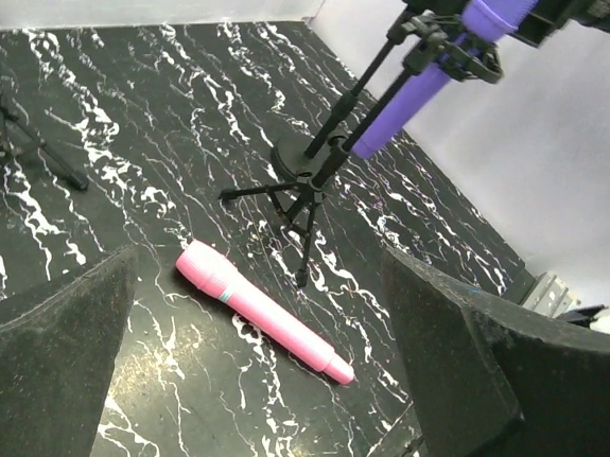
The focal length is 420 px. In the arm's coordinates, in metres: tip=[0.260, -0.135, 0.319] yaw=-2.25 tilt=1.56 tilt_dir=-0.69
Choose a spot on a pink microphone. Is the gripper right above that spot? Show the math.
Pink microphone: at (263, 314)
Going straight down, the gripper lands at: (119, 423)
Offset right in the picture: about 0.125 m
Offset up in the picture: about 0.114 m
Picture right, in the arm's axes = (cos(yaw), sin(yaw)) = (cos(-2.25), sin(-2.25)) = (-0.628, -0.778)
Picture up, in the arm's axes = (-sin(yaw), cos(yaw)) = (0.778, -0.628)
Move = offset right * picture right + offset up * picture up = 0.125 * (-0.628, -0.778) + 0.114 * (0.778, -0.628) = (0.010, -0.169) m
Target = tip + move = (0.260, -0.135) + (0.010, -0.169) = (0.270, -0.304) m
Length of the move = sqrt(0.010^2 + (-0.169)^2) = 0.169 m
Lined up (within 0.02 m)? 0.169 >= 0.02, so no
